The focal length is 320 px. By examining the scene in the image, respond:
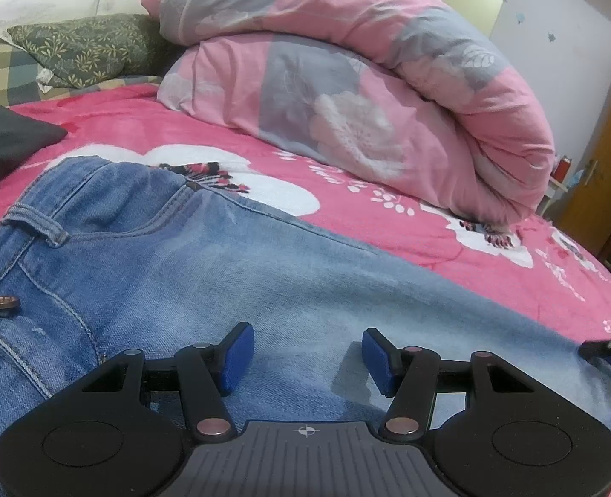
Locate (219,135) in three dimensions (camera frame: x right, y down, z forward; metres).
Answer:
(-0.113, -0.149, 0.391)

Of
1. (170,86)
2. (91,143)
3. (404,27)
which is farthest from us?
(170,86)

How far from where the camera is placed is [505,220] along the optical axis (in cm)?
45.6

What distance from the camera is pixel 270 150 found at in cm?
40.8

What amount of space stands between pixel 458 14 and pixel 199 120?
1.454ft

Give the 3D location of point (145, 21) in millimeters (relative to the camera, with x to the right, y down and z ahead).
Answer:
(-333, -475, 475)

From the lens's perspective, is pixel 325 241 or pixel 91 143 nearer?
pixel 325 241

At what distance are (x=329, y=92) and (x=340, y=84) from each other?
0.020 m

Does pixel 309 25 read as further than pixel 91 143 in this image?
Yes

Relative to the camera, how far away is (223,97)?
0.421 meters

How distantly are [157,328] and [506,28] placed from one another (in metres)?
2.481

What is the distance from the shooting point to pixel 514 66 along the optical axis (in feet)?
5.022

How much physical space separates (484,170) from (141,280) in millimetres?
465

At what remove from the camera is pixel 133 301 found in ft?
0.425

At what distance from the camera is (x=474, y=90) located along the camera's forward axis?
34.0 cm

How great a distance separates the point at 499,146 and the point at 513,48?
1983 mm

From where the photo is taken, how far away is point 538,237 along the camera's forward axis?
1.911ft

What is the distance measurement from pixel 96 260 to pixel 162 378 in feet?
0.295

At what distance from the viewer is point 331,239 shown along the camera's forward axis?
221 millimetres

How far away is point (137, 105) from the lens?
15.75 inches

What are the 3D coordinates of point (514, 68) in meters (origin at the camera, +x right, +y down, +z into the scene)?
(0.308, -0.271, 0.343)

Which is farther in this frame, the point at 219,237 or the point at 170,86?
the point at 170,86

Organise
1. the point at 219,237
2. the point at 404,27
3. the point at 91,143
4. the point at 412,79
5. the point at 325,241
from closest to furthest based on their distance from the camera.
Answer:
the point at 219,237
the point at 325,241
the point at 91,143
the point at 404,27
the point at 412,79
